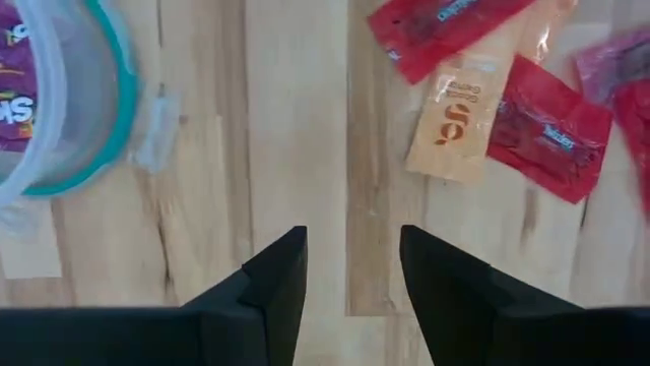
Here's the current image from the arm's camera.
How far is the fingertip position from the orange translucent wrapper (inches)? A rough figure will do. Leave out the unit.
6
